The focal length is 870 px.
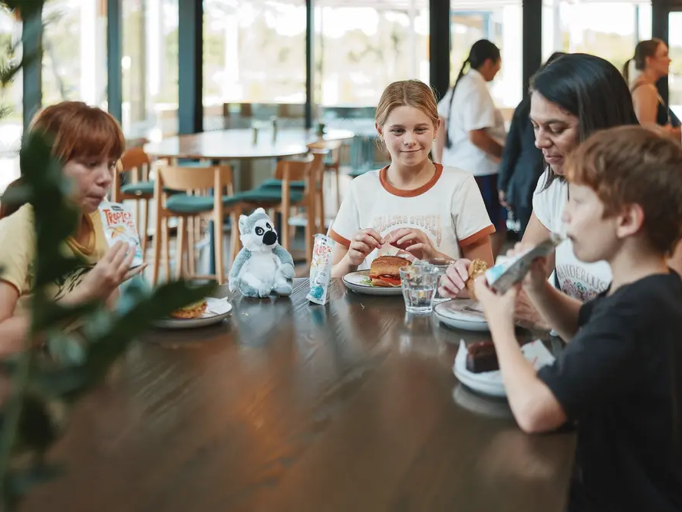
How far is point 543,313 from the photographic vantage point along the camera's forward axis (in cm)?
167

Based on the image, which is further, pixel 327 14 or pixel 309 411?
pixel 327 14

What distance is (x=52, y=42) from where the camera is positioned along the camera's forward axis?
0.49 m

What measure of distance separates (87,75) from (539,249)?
6318 millimetres

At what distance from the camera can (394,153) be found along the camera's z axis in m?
2.80

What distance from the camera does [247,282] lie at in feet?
7.22

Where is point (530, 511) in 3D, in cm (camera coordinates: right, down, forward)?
(22, 30, 101)

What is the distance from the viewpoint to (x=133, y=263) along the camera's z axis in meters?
1.88

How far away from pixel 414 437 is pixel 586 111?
1.07 meters

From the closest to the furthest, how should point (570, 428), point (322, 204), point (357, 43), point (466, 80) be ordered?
point (570, 428), point (466, 80), point (322, 204), point (357, 43)

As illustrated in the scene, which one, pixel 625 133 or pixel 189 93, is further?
pixel 189 93

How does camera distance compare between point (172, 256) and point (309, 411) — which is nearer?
point (309, 411)

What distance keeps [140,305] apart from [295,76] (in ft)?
29.0

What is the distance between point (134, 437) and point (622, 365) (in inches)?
28.5

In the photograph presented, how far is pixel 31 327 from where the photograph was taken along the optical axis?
0.42 m

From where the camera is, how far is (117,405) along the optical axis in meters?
1.40

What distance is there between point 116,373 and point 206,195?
6386 millimetres

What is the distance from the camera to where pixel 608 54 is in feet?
25.6

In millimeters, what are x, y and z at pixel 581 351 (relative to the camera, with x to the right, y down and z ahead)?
(359, 142, 1293)

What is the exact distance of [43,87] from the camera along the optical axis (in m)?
5.95

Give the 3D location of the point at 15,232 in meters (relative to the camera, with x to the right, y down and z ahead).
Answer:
(-0.66, -0.05, 1.76)

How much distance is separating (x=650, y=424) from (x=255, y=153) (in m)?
4.66

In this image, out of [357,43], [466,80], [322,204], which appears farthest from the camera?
[357,43]
